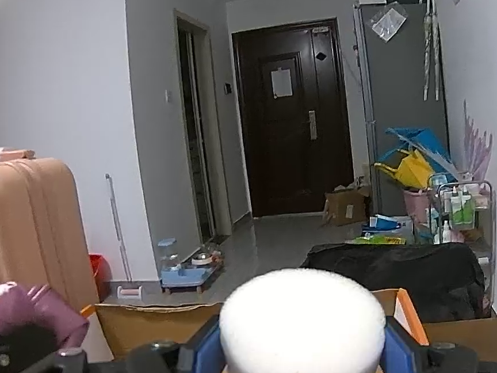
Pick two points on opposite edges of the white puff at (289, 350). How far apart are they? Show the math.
Physical span ≈ 4.4 cm
Opposite edges: (224, 350), (381, 350)
Span in the image = 381 - 224 = 157 px
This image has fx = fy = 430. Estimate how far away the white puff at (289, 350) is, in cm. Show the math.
Depth = focal length * physical span / span in the image = 430 * 4.4 / 157 = 12.1 cm
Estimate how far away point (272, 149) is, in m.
4.622
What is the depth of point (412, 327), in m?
0.317
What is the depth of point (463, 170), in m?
2.271
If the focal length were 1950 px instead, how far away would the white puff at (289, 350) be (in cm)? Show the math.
Depth = focal length * physical span / span in the image = 1950 * 4.4 / 157 = 54.6 cm
